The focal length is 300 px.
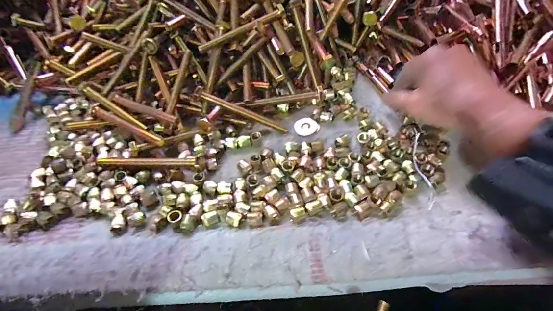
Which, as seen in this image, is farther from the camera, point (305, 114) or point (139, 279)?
point (305, 114)

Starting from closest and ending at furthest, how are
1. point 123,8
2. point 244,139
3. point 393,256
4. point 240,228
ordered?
point 393,256, point 240,228, point 244,139, point 123,8

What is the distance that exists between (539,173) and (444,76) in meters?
0.105

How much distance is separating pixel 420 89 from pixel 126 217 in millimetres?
291

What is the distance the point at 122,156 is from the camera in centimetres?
30.8

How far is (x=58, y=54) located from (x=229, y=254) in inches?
13.71

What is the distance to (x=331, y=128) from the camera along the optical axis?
32.7 centimetres

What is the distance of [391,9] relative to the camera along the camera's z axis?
353 millimetres

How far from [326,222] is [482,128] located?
0.145 m

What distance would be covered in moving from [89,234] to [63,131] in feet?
0.461

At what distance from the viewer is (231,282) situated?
236 mm

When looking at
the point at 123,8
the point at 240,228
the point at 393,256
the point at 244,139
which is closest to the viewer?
the point at 393,256

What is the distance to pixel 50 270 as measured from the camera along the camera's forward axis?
24.2 centimetres

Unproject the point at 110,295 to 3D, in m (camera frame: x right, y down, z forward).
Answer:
(-0.130, 0.109, 0.232)

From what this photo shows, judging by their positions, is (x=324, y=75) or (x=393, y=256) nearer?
(x=393, y=256)

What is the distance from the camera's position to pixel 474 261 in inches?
8.99

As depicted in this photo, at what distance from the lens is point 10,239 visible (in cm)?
25.6

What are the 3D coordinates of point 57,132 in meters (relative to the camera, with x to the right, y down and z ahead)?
(-0.245, -0.025, 0.330)

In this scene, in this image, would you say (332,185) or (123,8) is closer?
(332,185)

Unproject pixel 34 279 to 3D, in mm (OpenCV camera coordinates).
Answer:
(-195, 100, 238)

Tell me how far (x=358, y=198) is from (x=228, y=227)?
0.118 m

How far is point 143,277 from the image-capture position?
235 millimetres

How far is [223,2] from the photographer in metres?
0.347
